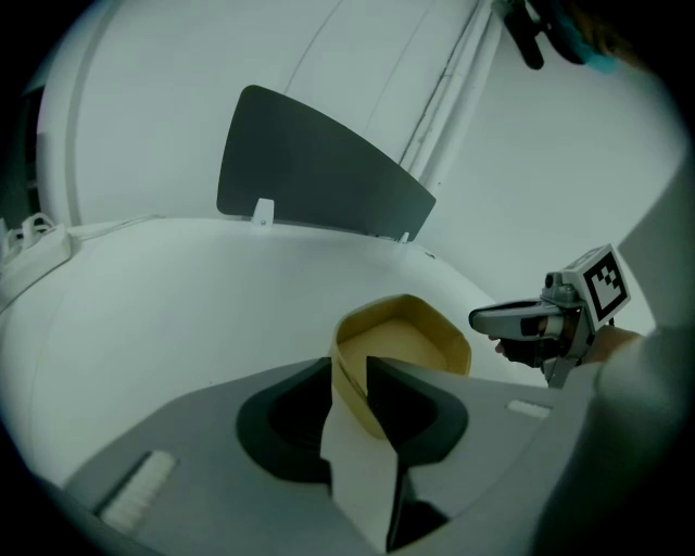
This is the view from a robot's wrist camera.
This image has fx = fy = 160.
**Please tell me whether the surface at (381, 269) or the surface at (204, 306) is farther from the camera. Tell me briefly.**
The surface at (381, 269).

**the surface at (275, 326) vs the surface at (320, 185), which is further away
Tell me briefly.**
It's the surface at (320, 185).

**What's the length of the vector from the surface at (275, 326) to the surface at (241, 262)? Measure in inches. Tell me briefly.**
The distance is about 5 inches.

